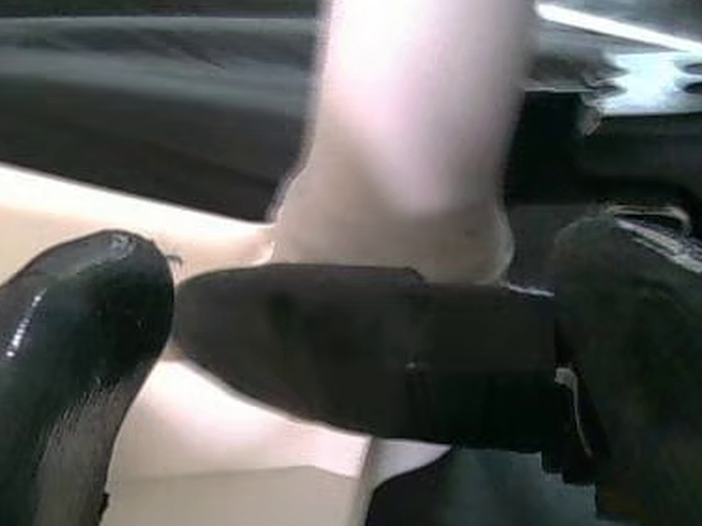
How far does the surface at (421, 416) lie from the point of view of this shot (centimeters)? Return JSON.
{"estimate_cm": 10.5}
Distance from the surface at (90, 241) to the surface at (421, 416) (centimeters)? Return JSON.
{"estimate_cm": 4.9}
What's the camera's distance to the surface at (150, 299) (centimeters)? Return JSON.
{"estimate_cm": 9.7}
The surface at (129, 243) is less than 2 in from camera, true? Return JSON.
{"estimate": false}
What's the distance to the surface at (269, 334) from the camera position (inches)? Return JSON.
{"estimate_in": 4.4}
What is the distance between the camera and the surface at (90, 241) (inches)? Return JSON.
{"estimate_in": 3.7}
